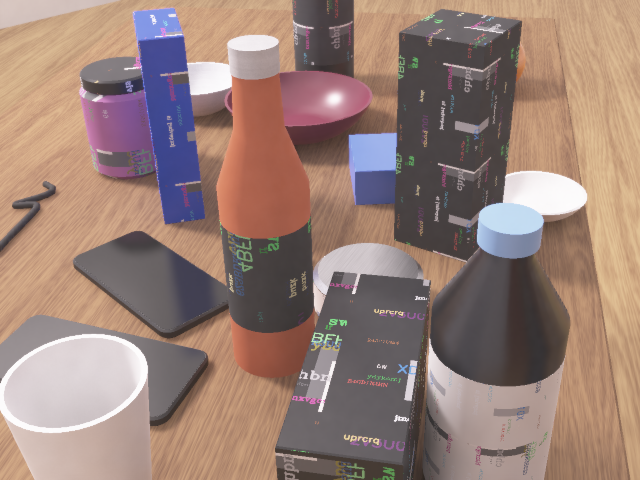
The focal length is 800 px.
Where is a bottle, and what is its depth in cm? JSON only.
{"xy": [495, 357], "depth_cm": 38.2}
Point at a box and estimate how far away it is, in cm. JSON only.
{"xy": [452, 127], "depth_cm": 62.9}
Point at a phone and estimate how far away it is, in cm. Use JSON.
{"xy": [154, 283], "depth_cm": 65.4}
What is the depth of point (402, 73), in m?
0.632
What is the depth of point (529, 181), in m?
0.778
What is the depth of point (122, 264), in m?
0.679
